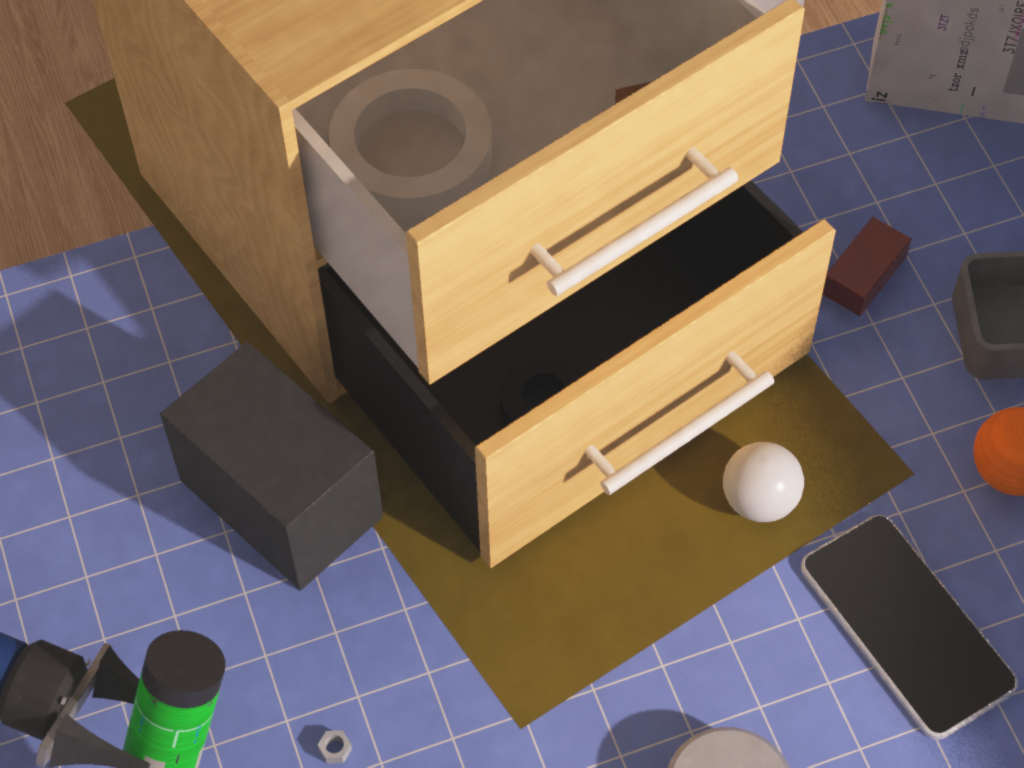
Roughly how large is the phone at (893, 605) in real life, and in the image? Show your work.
Real size ≈ 15.7 cm
Endpoints: (840, 535), (978, 715)
Apparent size = sqrt((978 - 840)^2 + (715 - 535)^2) = 227 px
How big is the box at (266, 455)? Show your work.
Real size ≈ 15.9 cm
Endpoints: (191, 387), (357, 539)
Apparent size = sqrt((357 - 191)^2 + (539 - 387)^2) = 225 px
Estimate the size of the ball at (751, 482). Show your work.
Real size ≈ 5.5 cm
Endpoints: (723, 482), (803, 482)
Apparent size = 803 - 723 = 80 px
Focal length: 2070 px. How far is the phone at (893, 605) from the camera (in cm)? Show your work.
Depth = focal length * real size / apparent size = 2070 * 15.7 / 227 = 143.2 cm
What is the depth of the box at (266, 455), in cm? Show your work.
Depth = focal length * real size / apparent size = 2070 * 15.9 / 225 = 146.3 cm
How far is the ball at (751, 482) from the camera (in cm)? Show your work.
Depth = focal length * real size / apparent size = 2070 * 5.5 / 80 = 142.3 cm
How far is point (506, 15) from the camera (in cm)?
148.8
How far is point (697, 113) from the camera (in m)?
1.29
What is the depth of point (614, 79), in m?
1.46
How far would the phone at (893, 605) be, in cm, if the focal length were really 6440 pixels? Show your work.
Depth = focal length * real size / apparent size = 6440 * 15.7 / 227 = 445.4 cm
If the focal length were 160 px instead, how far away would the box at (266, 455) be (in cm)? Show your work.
Depth = focal length * real size / apparent size = 160 * 15.9 / 225 = 11.3 cm
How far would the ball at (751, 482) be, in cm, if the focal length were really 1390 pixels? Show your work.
Depth = focal length * real size / apparent size = 1390 * 5.5 / 80 = 95.6 cm
